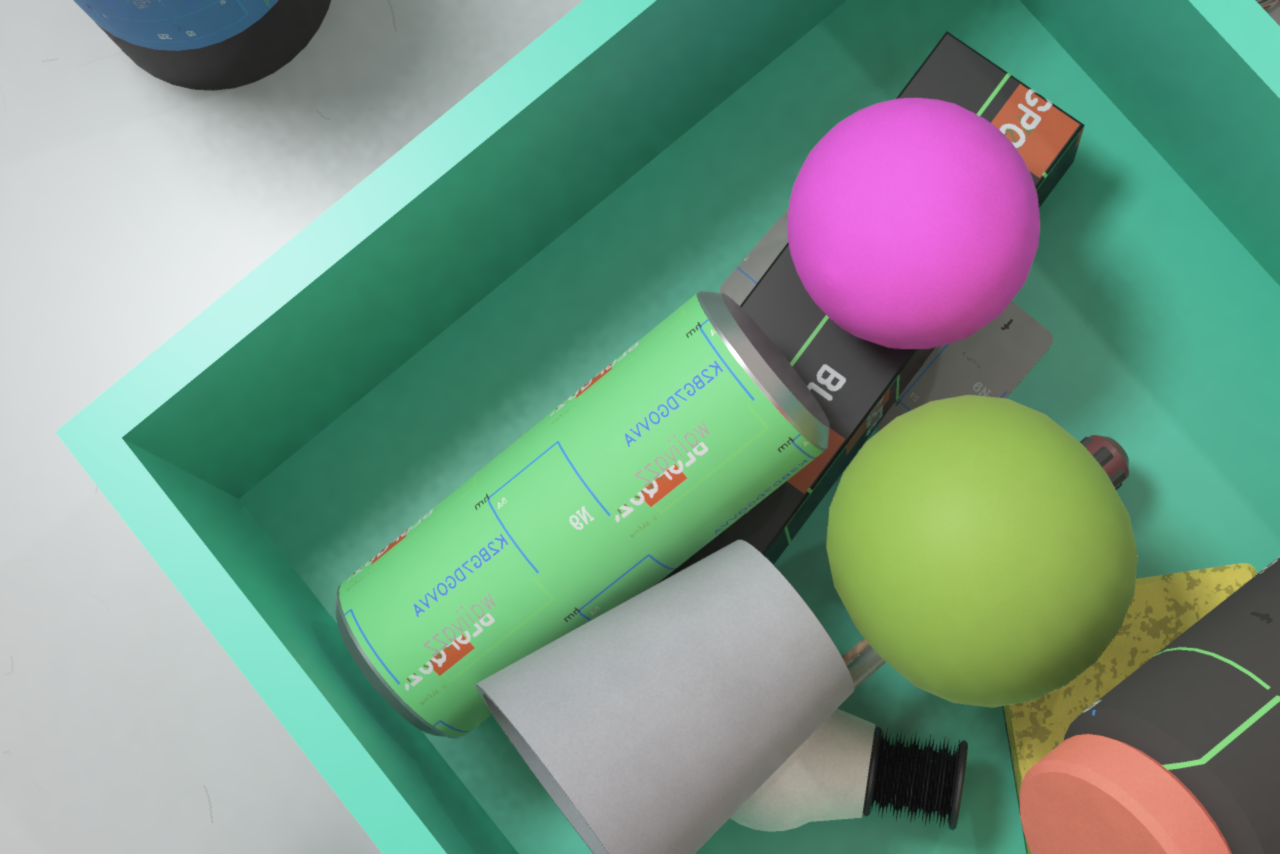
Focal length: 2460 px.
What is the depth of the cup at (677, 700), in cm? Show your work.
Real size ~ 5.9 cm
Opposite edges: (615, 607), (744, 801)
Apparent size = sqrt((744 - 615)**2 + (801 - 607)**2) = 233 px
Depth = focal length * real size / apparent size = 2460 * 5.9 / 233 = 62.3 cm
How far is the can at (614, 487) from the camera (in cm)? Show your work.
Real size ~ 13.8 cm
Opposite edges: (370, 683), (782, 354)
Apparent size = sqrt((782 - 370)**2 + (683 - 354)**2) = 527 px
Depth = focal length * real size / apparent size = 2460 * 13.8 / 527 = 64.4 cm
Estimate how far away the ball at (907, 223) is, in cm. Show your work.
Real size ~ 6.5 cm
Opposite edges: (788, 223), (1039, 223)
Apparent size = 1039 - 788 = 251 px
Depth = focal length * real size / apparent size = 2460 * 6.5 / 251 = 63.7 cm
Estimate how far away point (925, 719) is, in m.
0.706
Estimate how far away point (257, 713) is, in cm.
72.7
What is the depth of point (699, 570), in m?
0.630
